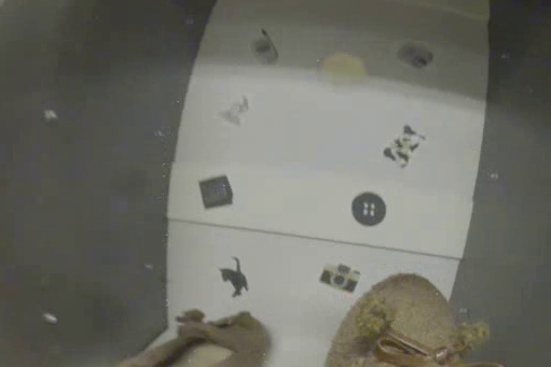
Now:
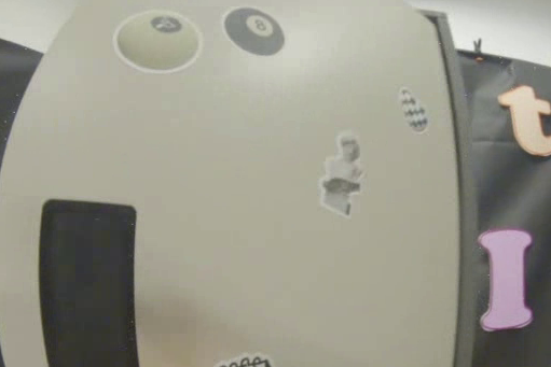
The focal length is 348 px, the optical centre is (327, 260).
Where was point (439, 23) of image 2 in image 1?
out of view
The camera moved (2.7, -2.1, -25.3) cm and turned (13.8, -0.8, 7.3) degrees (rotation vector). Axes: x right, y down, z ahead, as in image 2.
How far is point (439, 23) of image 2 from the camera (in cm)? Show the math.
In image 1: out of view, so can't triangulate
Depth by eye ≈ 35.2 cm
